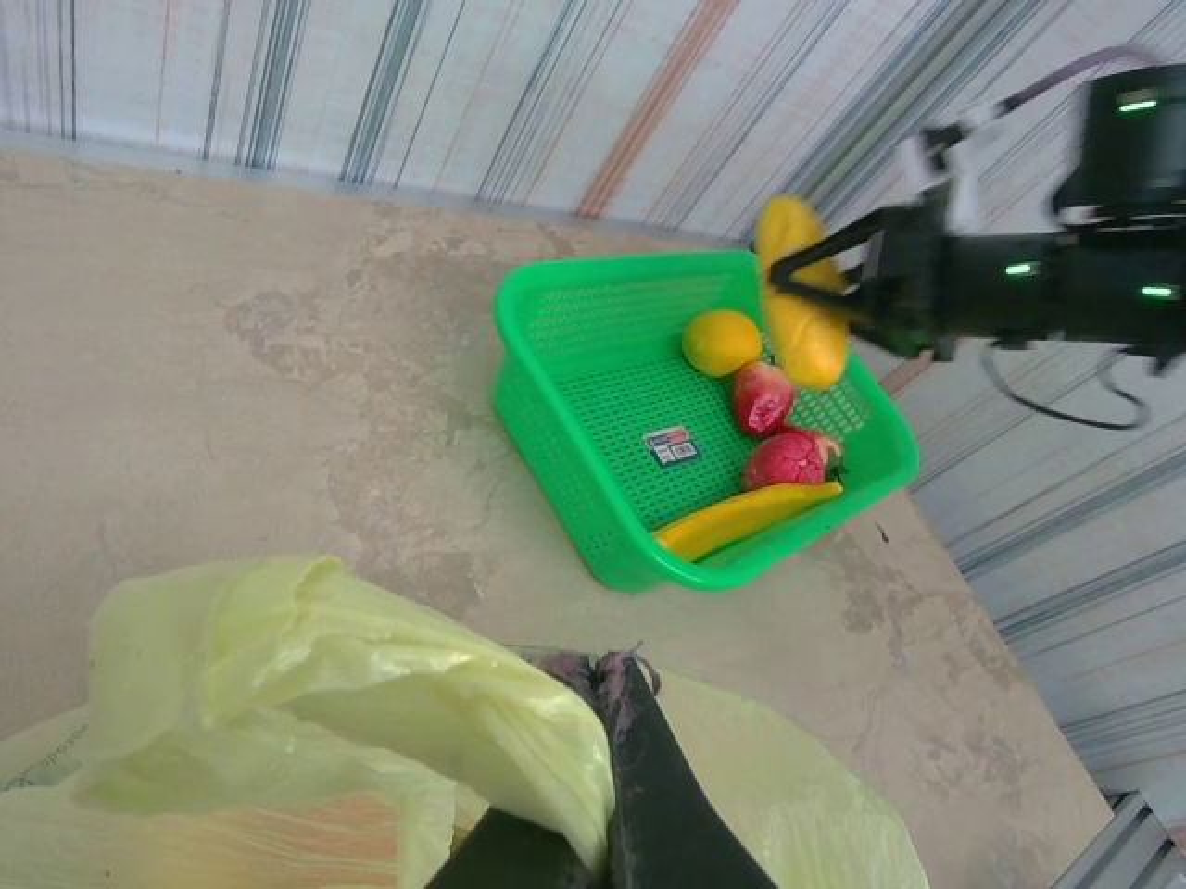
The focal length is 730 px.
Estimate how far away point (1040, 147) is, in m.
0.728
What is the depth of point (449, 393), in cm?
54.3
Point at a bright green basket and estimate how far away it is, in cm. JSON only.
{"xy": [595, 375], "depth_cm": 63.3}
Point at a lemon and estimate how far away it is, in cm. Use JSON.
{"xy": [723, 341], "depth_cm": 67.1}
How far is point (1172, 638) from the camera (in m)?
0.669
